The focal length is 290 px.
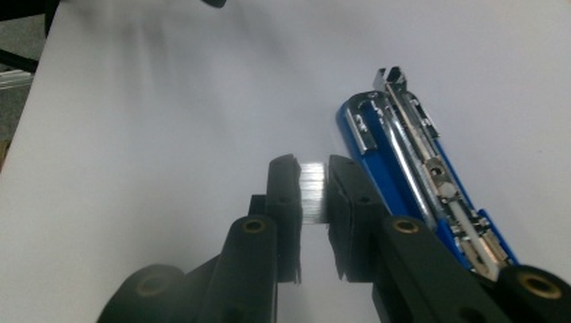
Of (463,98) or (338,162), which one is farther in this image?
(463,98)

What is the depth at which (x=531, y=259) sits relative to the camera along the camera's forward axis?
0.533 feet

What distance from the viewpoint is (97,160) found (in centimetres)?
19.8

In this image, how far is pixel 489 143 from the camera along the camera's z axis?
0.665 feet

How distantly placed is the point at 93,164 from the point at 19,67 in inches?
54.72

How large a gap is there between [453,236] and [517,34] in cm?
23.6

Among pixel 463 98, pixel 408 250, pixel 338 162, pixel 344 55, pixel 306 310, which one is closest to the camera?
pixel 408 250

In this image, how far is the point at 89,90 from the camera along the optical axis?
232mm

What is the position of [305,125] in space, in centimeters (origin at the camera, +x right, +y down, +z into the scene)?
(1.4, -2.5, 21.2)

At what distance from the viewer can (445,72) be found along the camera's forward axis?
0.785 ft

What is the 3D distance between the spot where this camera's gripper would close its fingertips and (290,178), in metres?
0.023

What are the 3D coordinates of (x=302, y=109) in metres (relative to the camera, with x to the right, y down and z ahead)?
(0.013, -0.039, 0.220)

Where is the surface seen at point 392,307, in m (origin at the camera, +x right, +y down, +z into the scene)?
(0.023, 0.032, 0.063)

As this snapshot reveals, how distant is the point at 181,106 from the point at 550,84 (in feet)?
0.953

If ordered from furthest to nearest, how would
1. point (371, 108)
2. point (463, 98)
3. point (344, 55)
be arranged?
point (344, 55), point (463, 98), point (371, 108)

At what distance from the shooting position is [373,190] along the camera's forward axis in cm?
8.1

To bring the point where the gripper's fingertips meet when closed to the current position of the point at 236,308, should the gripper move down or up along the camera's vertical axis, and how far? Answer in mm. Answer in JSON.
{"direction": "down", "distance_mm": 18}

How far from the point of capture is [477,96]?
0.225 m

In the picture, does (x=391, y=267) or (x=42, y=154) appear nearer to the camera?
(x=391, y=267)

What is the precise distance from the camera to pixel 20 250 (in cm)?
16.7

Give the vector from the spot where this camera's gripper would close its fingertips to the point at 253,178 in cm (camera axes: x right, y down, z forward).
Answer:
(-2.9, 0.5, 7.8)

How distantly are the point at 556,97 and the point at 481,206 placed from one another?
0.413 feet

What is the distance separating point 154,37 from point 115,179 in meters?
0.147

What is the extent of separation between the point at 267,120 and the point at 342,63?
8.6 centimetres

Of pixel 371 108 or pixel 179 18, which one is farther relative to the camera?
pixel 179 18

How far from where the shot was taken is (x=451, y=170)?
0.560 feet

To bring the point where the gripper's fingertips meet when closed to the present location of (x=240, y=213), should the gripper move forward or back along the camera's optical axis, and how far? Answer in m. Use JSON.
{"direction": "forward", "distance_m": 0.065}
